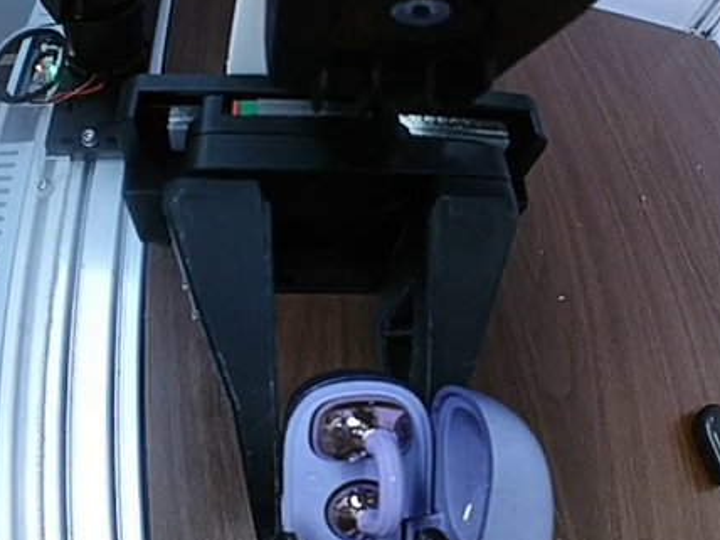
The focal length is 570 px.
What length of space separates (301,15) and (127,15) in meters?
0.36

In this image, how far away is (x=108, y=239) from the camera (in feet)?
1.13

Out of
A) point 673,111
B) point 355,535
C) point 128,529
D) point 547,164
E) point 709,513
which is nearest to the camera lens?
point 355,535

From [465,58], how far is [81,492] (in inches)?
12.08

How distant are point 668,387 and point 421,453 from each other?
0.37m

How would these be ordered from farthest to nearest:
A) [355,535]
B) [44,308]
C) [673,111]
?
[673,111], [44,308], [355,535]

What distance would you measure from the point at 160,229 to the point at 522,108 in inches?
3.77

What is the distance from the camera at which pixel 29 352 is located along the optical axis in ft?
0.99

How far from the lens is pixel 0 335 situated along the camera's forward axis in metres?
0.30

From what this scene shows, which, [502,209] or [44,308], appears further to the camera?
[44,308]

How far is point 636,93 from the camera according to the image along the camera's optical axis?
0.54m

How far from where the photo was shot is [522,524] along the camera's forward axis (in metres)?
0.08

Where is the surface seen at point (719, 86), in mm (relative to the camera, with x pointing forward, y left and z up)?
(601, -458, 229)

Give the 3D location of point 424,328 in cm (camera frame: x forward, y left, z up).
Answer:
(11.3, -1.3, -1.2)

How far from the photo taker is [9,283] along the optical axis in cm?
31.6

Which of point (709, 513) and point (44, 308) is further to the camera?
point (709, 513)

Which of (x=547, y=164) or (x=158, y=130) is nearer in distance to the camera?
(x=158, y=130)

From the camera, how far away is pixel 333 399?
0.10 metres

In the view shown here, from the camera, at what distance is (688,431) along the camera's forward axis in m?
0.38

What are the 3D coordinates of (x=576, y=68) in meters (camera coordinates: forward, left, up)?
(0.532, -0.223, 0.205)

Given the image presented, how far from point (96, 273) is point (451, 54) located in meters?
0.32

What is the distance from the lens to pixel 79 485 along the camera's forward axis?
278 millimetres

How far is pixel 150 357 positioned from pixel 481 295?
258 mm
